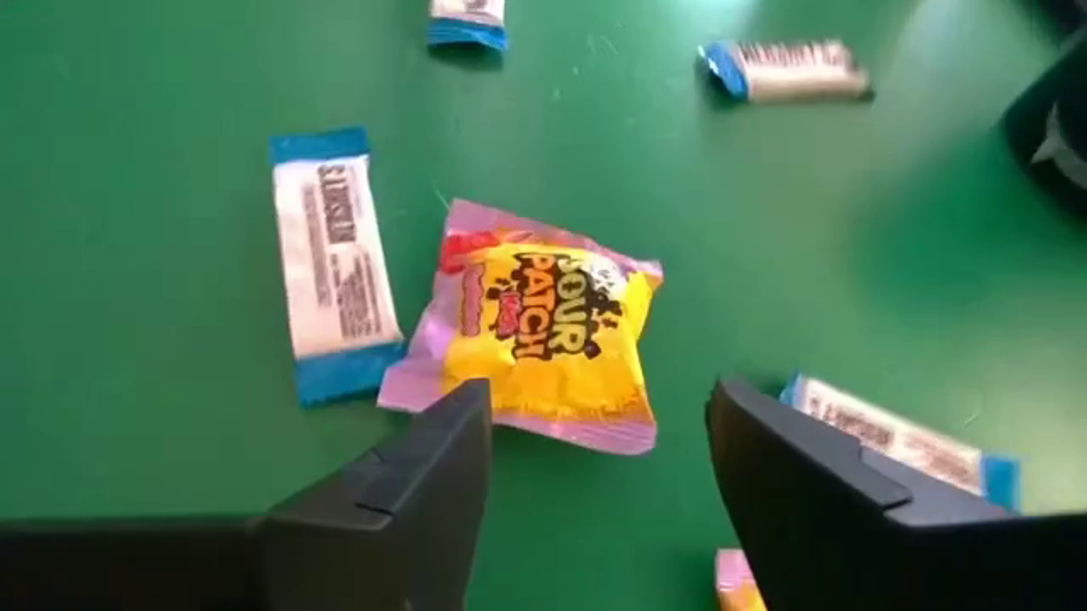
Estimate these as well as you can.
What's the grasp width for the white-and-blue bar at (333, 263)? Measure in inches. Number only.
1.2
